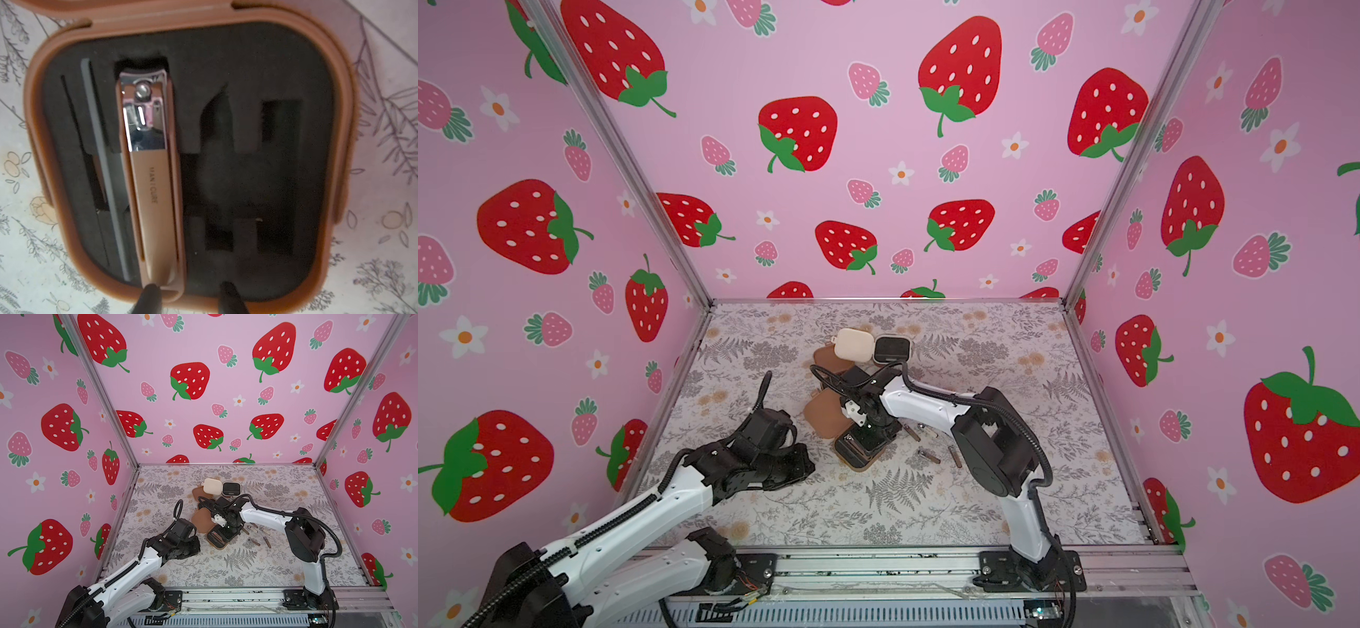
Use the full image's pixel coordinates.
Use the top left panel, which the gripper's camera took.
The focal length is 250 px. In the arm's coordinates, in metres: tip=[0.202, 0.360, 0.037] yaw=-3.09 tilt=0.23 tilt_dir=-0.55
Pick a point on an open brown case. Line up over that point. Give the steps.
Open brown case: at (342, 170)
Spot straight below the gripper: (196, 271)
Offset right in the image ≈ 0.047 m
Offset up in the image ≈ 0.051 m
Image right, in the arm's axes = (cos(yaw), sin(yaw)) = (cos(-3.09), sin(-3.09)) = (-0.999, -0.052)
Image up, in the arm's axes = (-sin(yaw), cos(yaw)) = (0.052, -0.999)
Move = offset right × image right + offset up × image up = 0.047 × (-0.999, -0.052) + 0.051 × (0.052, -0.999) = (-0.044, -0.053) m
Goal = tip + move = (0.202, 0.360) + (-0.044, -0.053) = (0.158, 0.307) m
Distance to move = √((-0.044)² + (-0.053)²) = 0.069 m
Lined up to begin with (within 0.02 m)? 0.069 ≥ 0.02, so no
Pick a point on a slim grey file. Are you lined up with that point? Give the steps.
Slim grey file: at (106, 170)
Spot straight below the gripper: (196, 271)
Offset right in the image ≈ -0.036 m
Offset up in the image ≈ 0.043 m
Image right, in the arm's axes = (cos(yaw), sin(yaw)) = (cos(-3.09), sin(-3.09)) = (-0.999, -0.052)
Image up, in the arm's axes = (-sin(yaw), cos(yaw)) = (0.052, -0.999)
Move = offset right × image right + offset up × image up = -0.036 × (-0.999, -0.052) + 0.043 × (0.052, -0.999) = (0.038, -0.041) m
Goal = tip + move = (0.202, 0.360) + (0.038, -0.041) = (0.240, 0.319) m
Distance to move = √(0.038² + (-0.041)²) = 0.056 m
Lined up (within 0.02 m)? 0.056 ≥ 0.02, so no
